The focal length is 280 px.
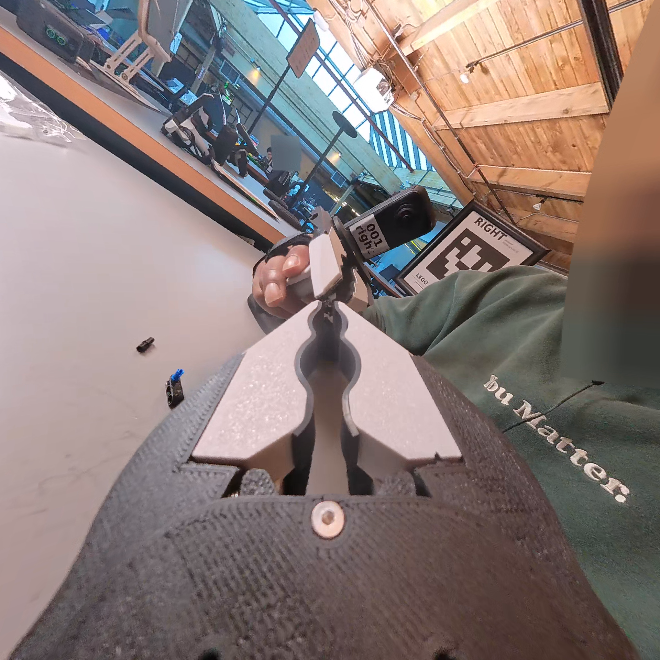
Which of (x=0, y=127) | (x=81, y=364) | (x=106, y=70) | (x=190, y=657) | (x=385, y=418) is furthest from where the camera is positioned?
(x=106, y=70)

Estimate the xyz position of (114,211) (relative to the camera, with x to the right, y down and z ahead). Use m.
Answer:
(-0.272, -0.150, 0.350)

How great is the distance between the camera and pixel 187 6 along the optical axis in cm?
484.2

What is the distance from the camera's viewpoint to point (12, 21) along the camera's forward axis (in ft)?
1.621

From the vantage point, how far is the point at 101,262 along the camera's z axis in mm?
259

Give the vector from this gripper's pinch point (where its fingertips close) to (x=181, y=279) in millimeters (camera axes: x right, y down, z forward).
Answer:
(-176, -45, 176)

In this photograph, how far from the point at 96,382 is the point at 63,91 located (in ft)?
1.953

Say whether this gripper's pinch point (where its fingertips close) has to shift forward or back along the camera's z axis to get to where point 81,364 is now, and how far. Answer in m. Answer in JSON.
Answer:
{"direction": "forward", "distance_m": 0.020}

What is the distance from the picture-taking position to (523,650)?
0.122 feet

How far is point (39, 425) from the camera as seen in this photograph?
13.6 centimetres

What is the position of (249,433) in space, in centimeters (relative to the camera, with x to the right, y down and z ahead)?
(-2.0, 2.6, 7.0)

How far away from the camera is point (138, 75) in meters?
3.575

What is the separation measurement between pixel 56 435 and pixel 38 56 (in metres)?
0.649

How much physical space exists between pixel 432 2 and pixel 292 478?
5.007 m

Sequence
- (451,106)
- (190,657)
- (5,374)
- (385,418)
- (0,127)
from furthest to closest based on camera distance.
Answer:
(451,106)
(0,127)
(5,374)
(385,418)
(190,657)

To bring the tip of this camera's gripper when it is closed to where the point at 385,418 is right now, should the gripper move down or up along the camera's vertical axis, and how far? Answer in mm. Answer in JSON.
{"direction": "down", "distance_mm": 38}

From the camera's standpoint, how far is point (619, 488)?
0.633 ft

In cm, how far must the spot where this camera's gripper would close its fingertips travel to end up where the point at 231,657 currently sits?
13.0

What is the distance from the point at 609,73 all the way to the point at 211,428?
11.915 ft

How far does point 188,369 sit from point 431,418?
211mm

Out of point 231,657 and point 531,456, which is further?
point 531,456

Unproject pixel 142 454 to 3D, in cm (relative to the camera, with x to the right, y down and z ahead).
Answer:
(-4.4, 2.9, 6.4)

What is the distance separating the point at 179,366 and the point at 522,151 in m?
5.461

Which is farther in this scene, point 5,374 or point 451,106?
point 451,106

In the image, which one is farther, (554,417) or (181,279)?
(181,279)

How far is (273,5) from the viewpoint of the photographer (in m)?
4.514

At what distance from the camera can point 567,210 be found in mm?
4246
